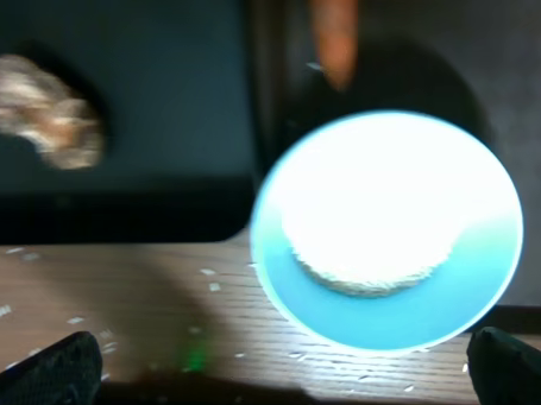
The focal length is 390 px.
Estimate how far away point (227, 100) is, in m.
0.205
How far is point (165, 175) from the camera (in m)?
0.223
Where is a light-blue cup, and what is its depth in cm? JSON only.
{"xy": [407, 321], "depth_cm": 20.5}
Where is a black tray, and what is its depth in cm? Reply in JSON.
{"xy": [151, 55], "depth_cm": 20.1}
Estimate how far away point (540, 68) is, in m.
0.185
